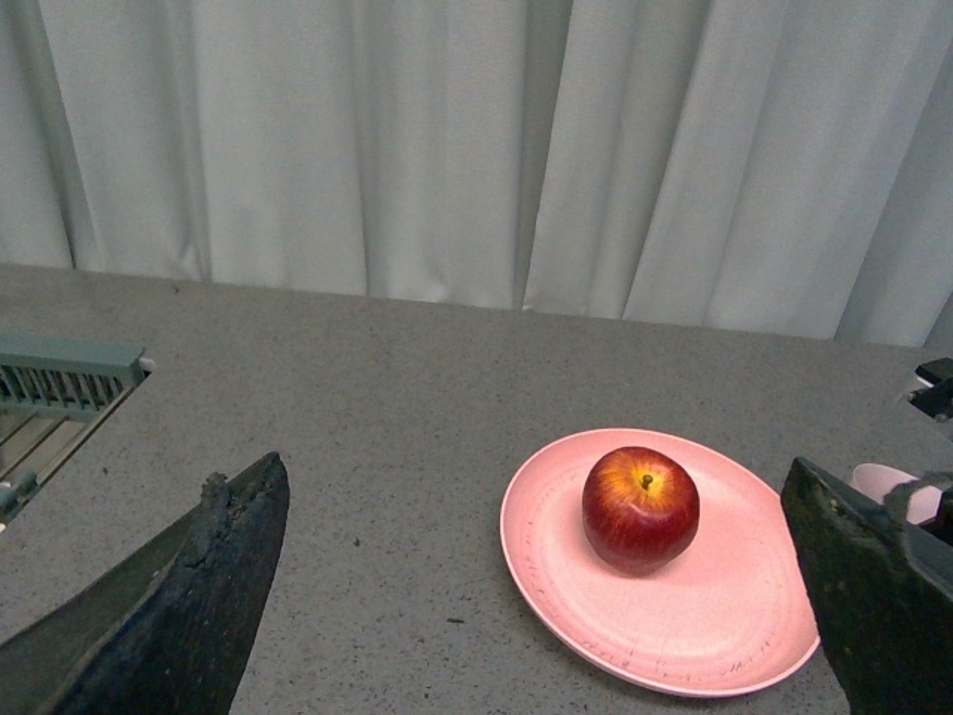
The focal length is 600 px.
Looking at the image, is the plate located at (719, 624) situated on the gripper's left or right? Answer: The side of the gripper that the plate located at (719, 624) is on is the right.
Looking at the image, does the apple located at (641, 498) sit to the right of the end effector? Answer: Yes
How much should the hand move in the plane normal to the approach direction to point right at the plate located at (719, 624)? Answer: The sideways and vertical offset from the gripper's axis to the plate located at (719, 624) is 6.0 in right and 10.8 in down.
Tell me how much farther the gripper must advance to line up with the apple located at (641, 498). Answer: The axial distance from the jaws to the apple located at (641, 498) is 8.5 in.
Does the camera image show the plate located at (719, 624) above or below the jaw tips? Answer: The plate located at (719, 624) appears below the jaw tips in the camera image.
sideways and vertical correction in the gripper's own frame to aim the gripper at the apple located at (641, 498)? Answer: The in-plane displacement from the gripper axis to the apple located at (641, 498) amounts to 3.9 in right and 8.0 in down.
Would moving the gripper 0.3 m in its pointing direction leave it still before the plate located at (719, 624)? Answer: No
